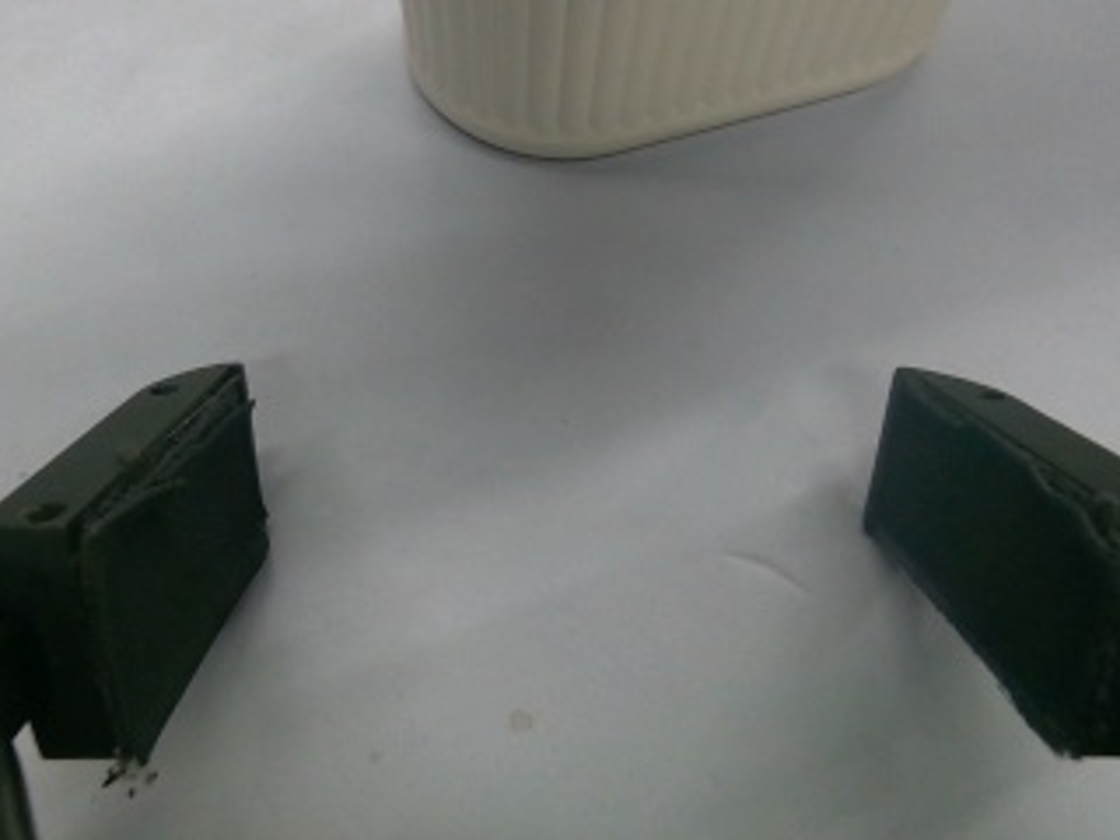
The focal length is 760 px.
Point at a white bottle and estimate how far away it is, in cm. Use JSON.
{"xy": [565, 78], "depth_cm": 11.4}
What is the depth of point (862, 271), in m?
0.120
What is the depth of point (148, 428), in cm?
7.7
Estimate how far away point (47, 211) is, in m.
0.123
